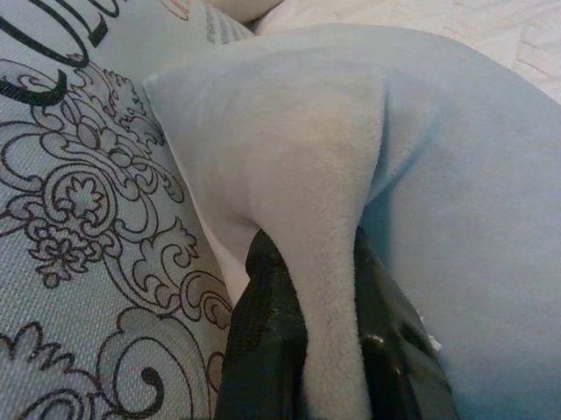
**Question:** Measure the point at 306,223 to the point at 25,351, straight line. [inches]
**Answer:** 3.0in.

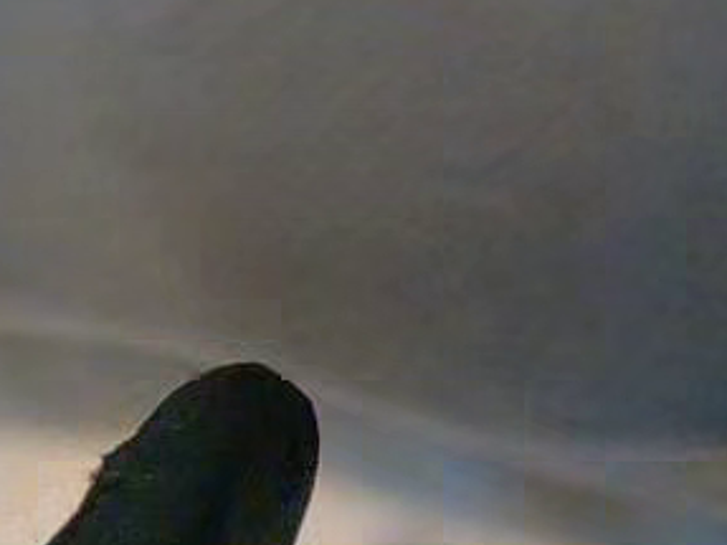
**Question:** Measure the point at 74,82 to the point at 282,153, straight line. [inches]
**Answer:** 0.8in.

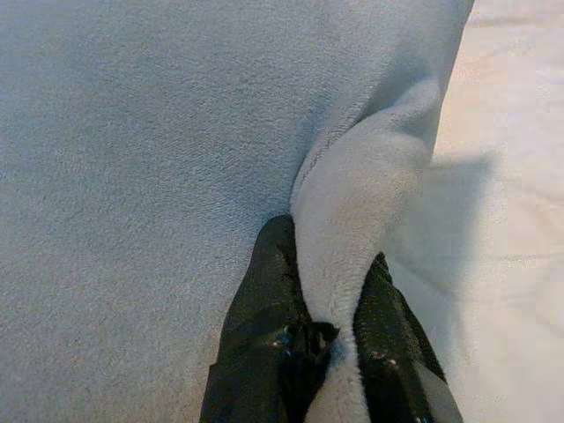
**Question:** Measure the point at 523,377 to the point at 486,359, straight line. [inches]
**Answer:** 0.7in.

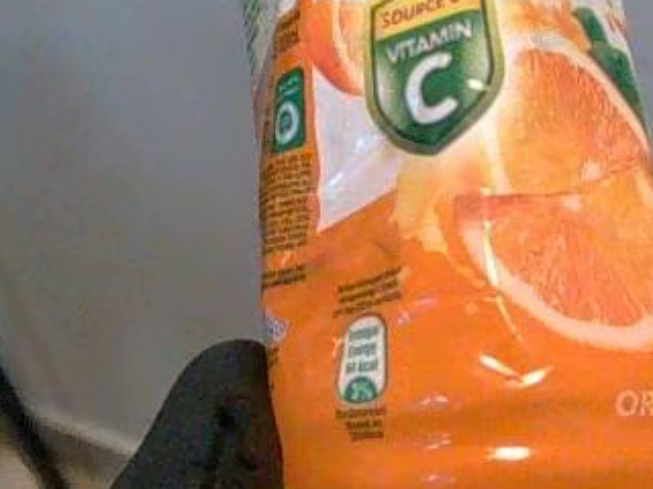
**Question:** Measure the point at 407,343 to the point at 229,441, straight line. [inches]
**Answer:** 0.7in.

